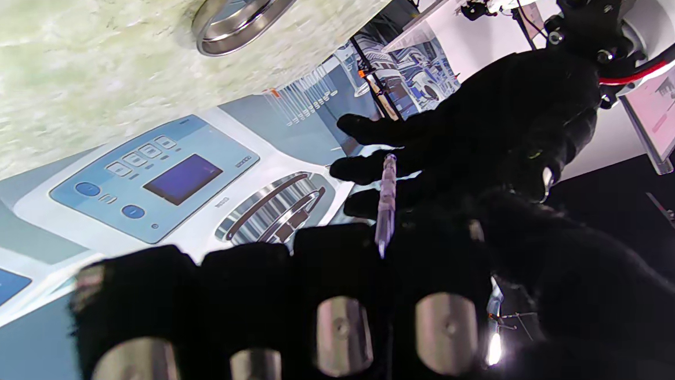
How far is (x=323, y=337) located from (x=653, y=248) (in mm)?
3800

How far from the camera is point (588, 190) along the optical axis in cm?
319.2

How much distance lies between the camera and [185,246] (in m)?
0.557

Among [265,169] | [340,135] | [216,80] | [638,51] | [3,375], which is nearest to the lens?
[638,51]

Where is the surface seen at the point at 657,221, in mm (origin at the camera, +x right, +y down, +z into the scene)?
(2780, 278, 2704)

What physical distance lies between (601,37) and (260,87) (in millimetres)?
724

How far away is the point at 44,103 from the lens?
1.037ft

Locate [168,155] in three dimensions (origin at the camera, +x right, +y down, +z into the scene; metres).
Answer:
(-0.326, -0.067, 0.611)

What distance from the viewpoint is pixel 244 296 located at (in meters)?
0.064

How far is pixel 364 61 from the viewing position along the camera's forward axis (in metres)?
1.575

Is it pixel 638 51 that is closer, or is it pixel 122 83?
pixel 638 51

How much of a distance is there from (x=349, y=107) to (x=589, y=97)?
3.480 feet

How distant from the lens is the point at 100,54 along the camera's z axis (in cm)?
30.2

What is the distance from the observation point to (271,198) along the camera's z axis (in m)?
0.738

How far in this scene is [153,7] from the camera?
0.957ft

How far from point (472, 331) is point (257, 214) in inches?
26.30

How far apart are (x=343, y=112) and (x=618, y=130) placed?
9.978ft

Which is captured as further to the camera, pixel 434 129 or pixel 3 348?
pixel 3 348

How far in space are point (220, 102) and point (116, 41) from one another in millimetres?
409

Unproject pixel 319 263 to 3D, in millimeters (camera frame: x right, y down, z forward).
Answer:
(-4, 16, 68)

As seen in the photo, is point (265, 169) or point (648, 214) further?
point (648, 214)

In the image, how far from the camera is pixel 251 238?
655 mm

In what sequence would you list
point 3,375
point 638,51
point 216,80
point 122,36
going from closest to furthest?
point 638,51 → point 122,36 → point 3,375 → point 216,80
